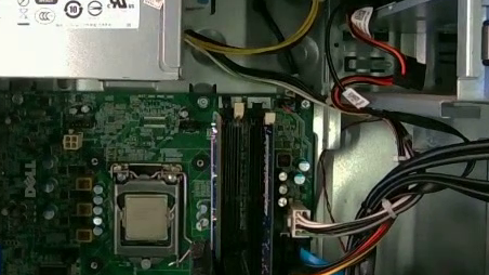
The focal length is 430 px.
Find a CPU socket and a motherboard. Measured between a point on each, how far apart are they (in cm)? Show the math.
CPU socket: at (149, 201), depth ≈ 30.0 cm
Motherboard: at (106, 187), depth ≈ 30.4 cm
Gap in the image plane ≈ 3.2 cm
Depth gap = 30.4 − 30.0 = 0.4 cm
Total distance = √(gap in the image plane² + depth gap²) = √(3.2² + 0.4²) = 3.2 cm
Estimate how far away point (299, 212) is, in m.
0.284
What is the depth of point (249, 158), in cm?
29.8
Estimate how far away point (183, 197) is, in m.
0.302
